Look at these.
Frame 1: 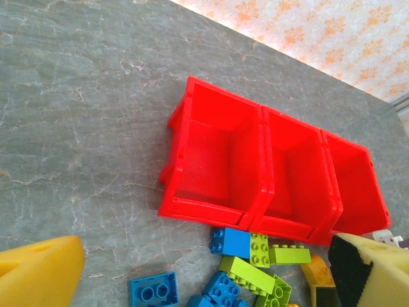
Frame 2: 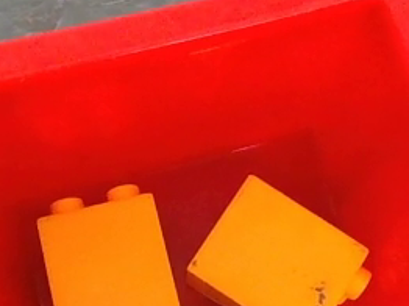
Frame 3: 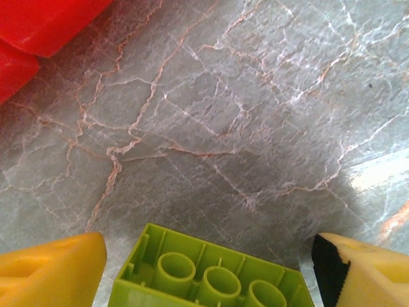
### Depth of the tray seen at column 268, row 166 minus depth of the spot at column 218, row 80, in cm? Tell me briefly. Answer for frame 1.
Just about -15.6 centimetres.

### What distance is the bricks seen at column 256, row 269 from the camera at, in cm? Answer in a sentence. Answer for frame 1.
Its depth is about 30.8 centimetres.

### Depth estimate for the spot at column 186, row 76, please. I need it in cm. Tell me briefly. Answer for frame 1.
Approximately 44.8 centimetres.

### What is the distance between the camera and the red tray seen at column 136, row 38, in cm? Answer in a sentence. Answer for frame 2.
It's roughly 13.0 centimetres from the lens.

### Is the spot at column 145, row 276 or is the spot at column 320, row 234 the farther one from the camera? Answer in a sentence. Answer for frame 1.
The spot at column 320, row 234 is the more distant one.

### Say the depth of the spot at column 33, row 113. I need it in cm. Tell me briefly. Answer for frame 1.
Somewhere near 30.4 centimetres.

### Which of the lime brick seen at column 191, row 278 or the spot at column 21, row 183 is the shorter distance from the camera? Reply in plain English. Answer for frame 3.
The lime brick seen at column 191, row 278, by the look of it.

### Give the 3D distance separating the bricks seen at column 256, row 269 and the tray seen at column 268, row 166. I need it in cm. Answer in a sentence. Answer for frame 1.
It's about 12.9 centimetres.

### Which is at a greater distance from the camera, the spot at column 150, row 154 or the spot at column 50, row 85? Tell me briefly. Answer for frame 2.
The spot at column 150, row 154, by depth.

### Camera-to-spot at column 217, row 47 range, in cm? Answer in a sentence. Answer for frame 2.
The depth is 13.5 centimetres.

